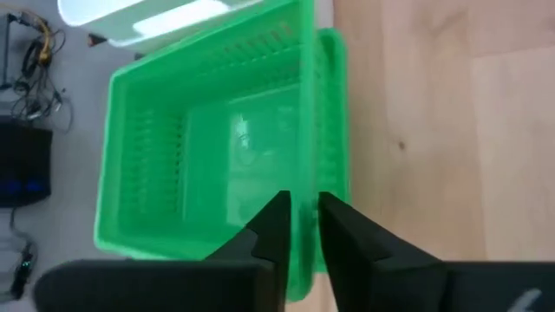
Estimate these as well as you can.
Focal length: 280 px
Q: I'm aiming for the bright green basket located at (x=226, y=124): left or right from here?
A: Left.
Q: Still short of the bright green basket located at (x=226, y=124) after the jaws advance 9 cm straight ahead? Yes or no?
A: Yes.
